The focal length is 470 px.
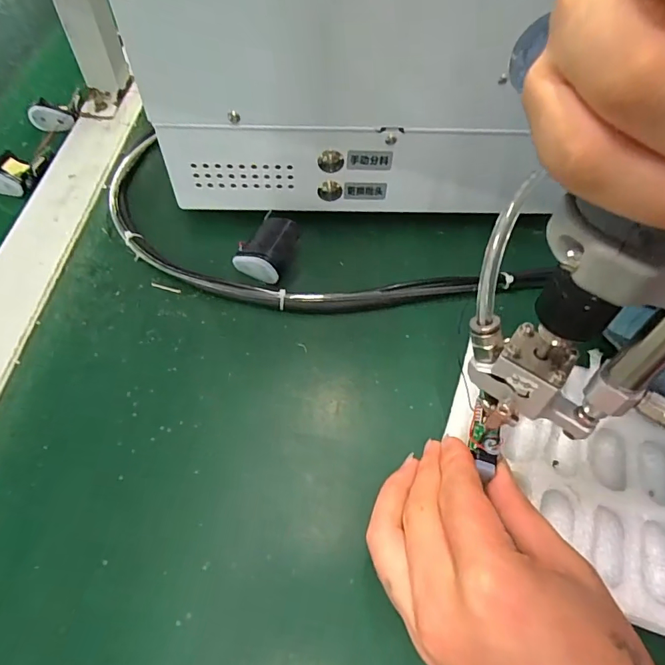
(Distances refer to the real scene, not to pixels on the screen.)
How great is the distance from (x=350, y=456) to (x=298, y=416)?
38 mm

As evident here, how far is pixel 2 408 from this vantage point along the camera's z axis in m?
0.269

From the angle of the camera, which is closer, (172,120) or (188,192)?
(172,120)

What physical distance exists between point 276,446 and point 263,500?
3.0 centimetres

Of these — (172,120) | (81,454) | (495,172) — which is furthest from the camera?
(495,172)

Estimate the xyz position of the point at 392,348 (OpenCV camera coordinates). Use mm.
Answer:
(39, 10, 304)

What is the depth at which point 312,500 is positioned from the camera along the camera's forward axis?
0.249 m

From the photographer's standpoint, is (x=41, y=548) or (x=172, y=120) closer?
(x=41, y=548)

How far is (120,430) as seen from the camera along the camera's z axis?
26.7cm

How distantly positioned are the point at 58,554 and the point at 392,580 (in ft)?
0.535

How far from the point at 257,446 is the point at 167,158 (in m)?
0.196

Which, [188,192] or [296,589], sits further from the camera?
[188,192]

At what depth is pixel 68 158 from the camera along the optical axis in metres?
0.392

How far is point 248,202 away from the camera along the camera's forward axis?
0.341 m

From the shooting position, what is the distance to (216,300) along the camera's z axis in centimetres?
31.8

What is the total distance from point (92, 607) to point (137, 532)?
3.5 cm

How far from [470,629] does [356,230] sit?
0.268m

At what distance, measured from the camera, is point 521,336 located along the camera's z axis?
18.1 centimetres

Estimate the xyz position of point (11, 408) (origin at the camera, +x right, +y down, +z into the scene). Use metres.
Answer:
(-0.184, 0.044, 0.269)

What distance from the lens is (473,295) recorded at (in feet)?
1.057

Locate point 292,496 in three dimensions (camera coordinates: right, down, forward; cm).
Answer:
(-2.1, 8.8, 25.0)

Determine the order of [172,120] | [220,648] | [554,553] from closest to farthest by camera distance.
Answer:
[554,553], [220,648], [172,120]

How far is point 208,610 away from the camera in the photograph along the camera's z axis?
0.719 feet
